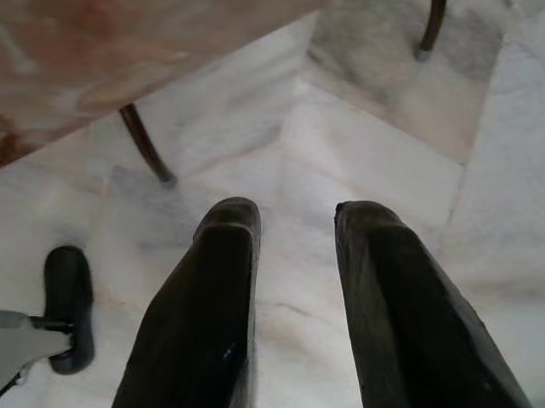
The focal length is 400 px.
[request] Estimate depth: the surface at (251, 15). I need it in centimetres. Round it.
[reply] 33cm from the camera.
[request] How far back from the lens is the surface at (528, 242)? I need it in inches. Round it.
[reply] It's 27in away.
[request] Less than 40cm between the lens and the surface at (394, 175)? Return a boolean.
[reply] False
